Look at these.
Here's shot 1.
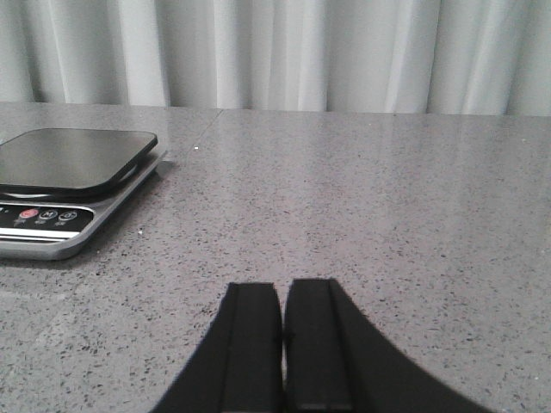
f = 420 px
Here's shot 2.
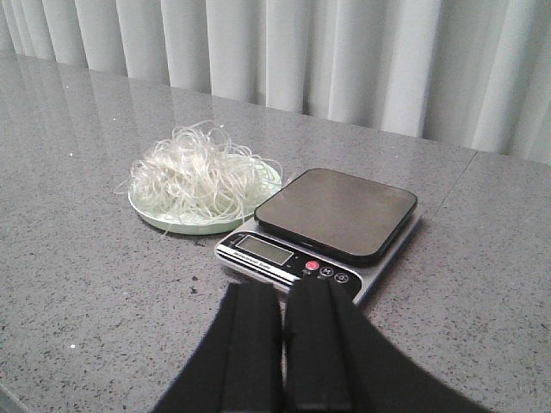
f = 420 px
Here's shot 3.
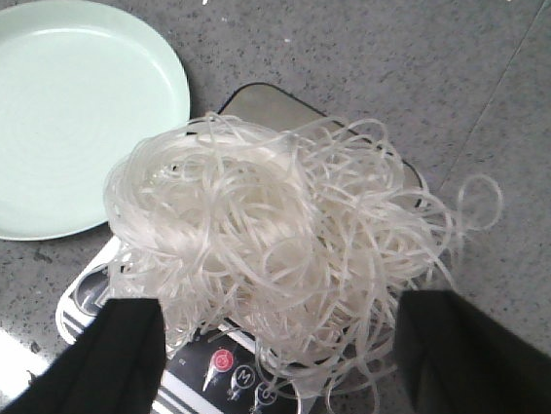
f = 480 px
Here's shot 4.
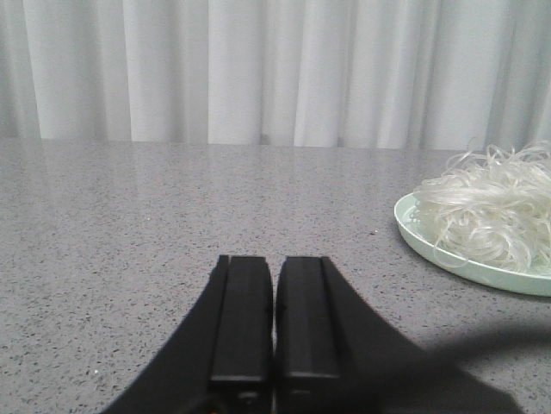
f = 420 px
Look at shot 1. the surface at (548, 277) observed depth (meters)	0.280
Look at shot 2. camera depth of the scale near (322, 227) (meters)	0.413
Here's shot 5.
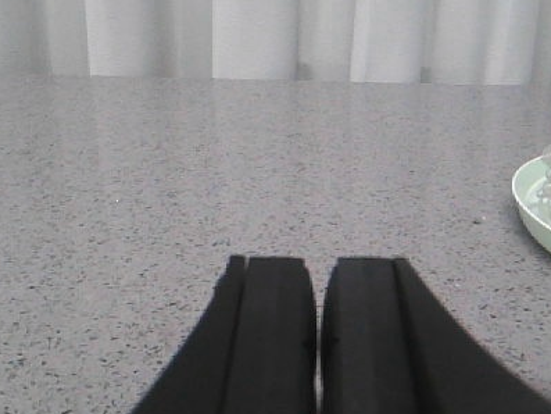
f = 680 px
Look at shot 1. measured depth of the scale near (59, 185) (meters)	0.322
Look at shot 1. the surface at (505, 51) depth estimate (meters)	0.637
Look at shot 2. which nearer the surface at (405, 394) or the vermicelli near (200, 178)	surface at (405, 394)
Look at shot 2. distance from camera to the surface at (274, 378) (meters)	0.073
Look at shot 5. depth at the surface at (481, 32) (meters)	0.693
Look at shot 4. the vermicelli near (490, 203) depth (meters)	0.319
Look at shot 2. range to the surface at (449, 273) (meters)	0.408
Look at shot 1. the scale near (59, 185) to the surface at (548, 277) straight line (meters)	0.349
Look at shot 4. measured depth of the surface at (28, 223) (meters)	0.396
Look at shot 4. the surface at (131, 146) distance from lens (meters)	0.689
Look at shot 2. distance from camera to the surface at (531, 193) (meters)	0.551
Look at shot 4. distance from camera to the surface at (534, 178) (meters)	0.326
